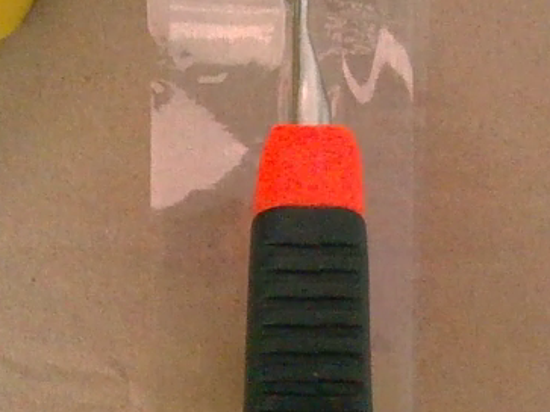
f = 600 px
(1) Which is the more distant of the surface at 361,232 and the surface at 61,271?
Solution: The surface at 61,271
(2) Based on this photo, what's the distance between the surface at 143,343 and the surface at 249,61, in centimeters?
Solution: 4.9 cm
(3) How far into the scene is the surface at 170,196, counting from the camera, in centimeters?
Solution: 9.7 cm
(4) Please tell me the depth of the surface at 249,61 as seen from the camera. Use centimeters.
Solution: 9.8 cm
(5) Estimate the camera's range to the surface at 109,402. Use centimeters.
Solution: 9.5 cm
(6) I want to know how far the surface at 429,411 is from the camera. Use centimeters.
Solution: 10.1 cm
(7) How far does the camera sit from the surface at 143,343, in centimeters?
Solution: 9.6 cm
